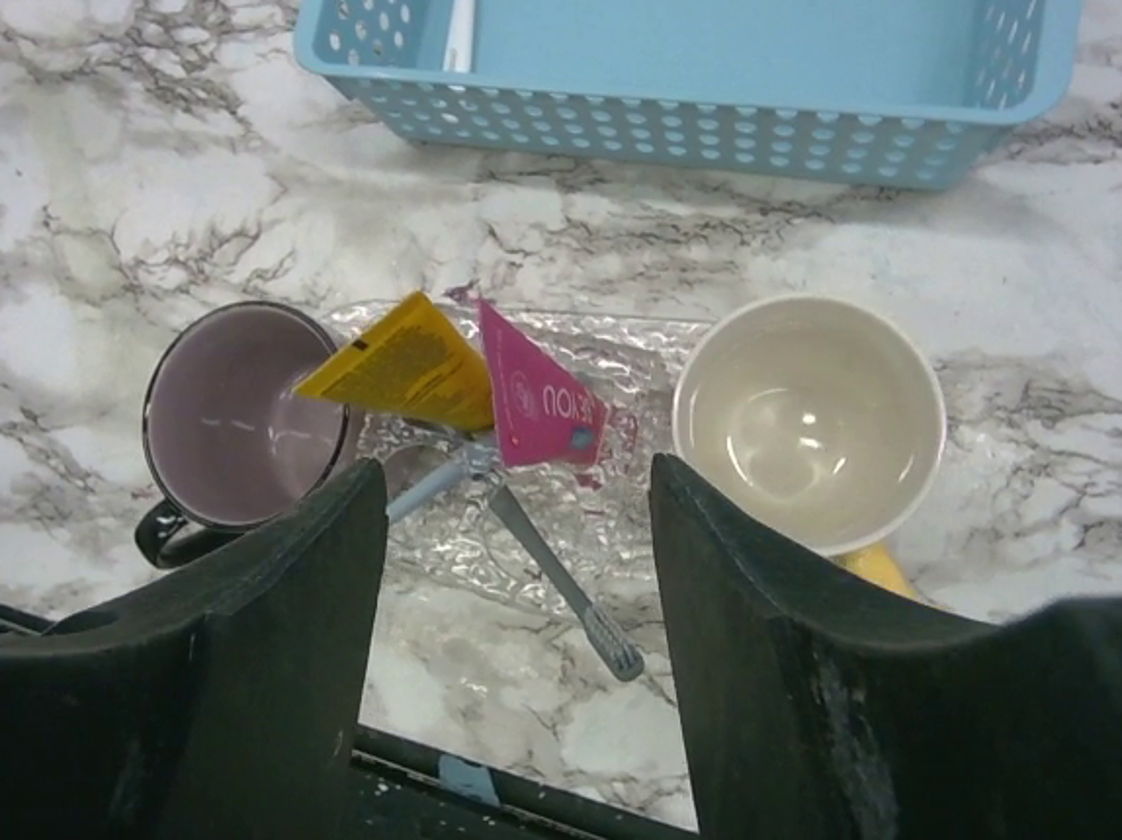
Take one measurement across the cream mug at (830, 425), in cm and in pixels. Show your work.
Actual span: about 7.9 cm
Edges: (694, 352), (934, 480)
Apparent span = sqrt((934 - 694)^2 + (480 - 352)^2) = 272 px
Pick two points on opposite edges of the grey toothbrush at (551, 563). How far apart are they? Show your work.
Actual span: about 10.0 cm
Edges: (497, 491), (637, 677)
Apparent span = sqrt((637 - 497)^2 + (677 - 491)^2) = 233 px
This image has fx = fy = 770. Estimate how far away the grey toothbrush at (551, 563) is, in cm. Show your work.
Depth = focal length * actual span / apparent span = 770 * 10.0 / 233 = 33.0 cm
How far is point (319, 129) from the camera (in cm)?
41.2
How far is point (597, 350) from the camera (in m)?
0.352
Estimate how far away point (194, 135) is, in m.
0.430
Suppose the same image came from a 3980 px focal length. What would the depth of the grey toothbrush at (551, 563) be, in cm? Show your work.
Depth = focal length * actual span / apparent span = 3980 * 10.0 / 233 = 170.8 cm
